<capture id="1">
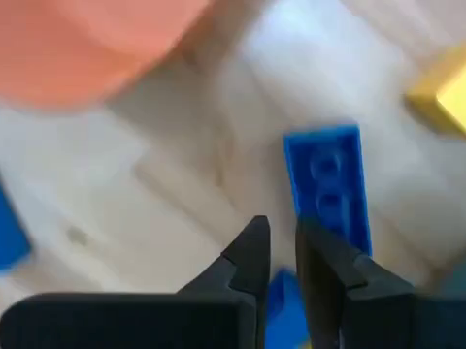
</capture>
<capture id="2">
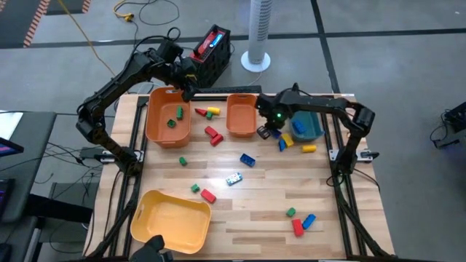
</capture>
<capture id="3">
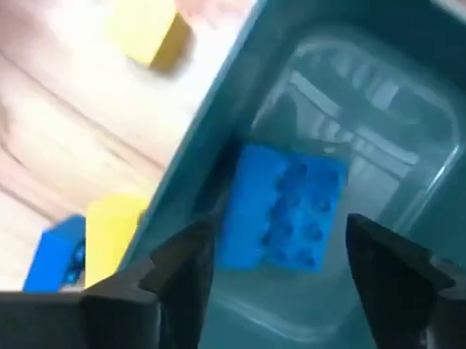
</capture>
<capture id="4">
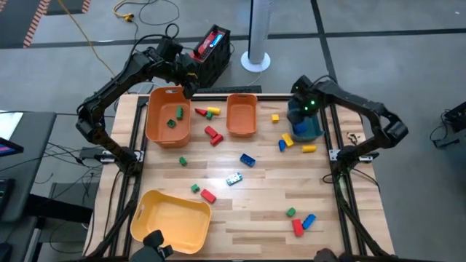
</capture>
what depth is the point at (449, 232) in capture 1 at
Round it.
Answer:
about 16 centimeters
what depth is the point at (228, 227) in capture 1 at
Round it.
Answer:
about 17 centimeters
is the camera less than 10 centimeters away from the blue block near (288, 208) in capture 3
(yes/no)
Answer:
no
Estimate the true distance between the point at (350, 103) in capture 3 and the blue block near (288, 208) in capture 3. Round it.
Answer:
about 7 centimeters
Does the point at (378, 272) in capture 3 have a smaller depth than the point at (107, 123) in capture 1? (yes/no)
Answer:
yes
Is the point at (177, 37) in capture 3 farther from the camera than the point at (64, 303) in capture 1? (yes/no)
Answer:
yes
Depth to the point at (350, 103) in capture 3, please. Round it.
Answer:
about 17 centimeters
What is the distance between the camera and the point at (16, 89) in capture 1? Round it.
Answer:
about 8 centimeters
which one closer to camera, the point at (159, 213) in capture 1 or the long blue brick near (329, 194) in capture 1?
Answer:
the long blue brick near (329, 194) in capture 1
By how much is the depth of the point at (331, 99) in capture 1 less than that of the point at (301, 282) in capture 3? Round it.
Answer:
5 centimeters
